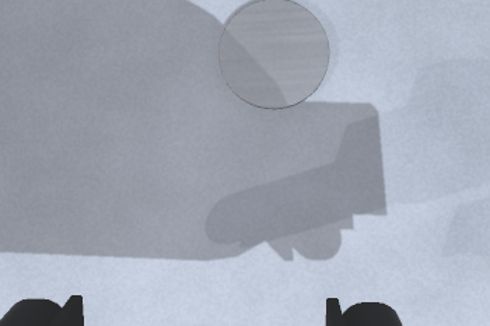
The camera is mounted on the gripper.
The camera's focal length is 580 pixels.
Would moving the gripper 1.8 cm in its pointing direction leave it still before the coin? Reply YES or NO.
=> YES
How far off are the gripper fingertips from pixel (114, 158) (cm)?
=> The gap is 4.5 cm.
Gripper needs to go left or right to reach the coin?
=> I'd say right.
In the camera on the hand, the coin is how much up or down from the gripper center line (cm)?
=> Nudge it 4.5 cm up.
